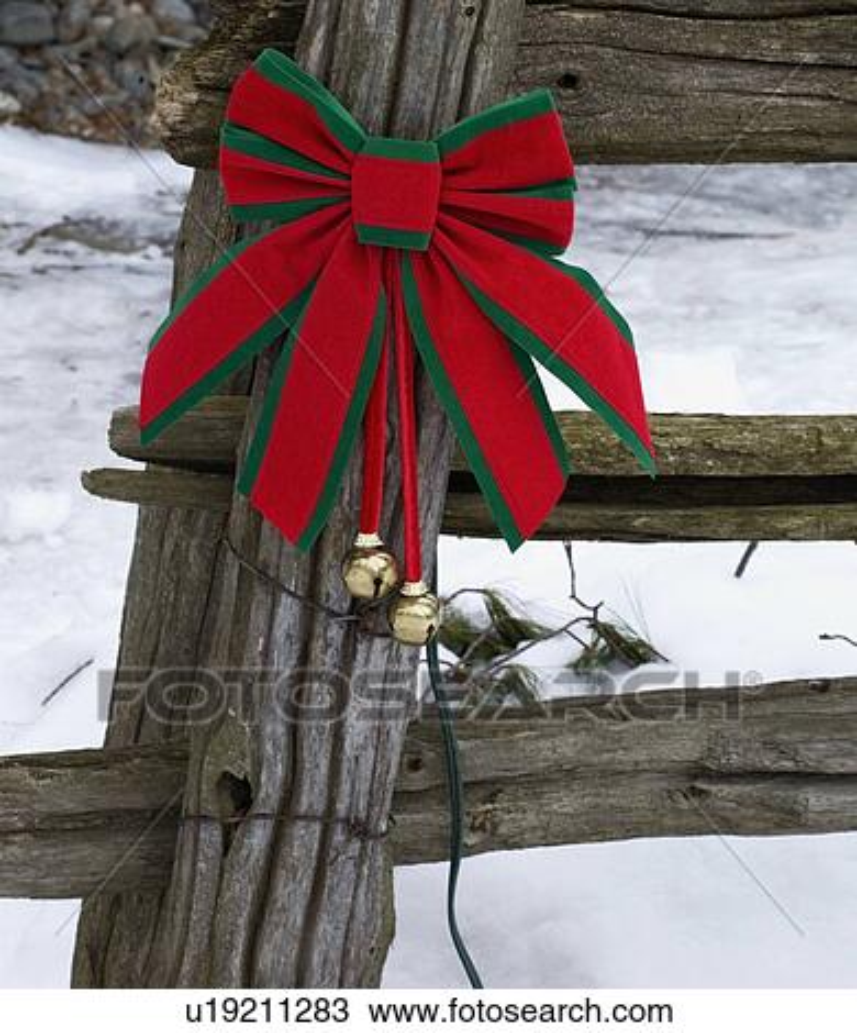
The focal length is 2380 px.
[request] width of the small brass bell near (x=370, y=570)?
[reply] Around 0.03 m, I'd say.
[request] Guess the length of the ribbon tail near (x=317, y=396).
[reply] Probably 0.20 m.
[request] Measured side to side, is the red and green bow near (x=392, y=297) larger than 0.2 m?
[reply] yes
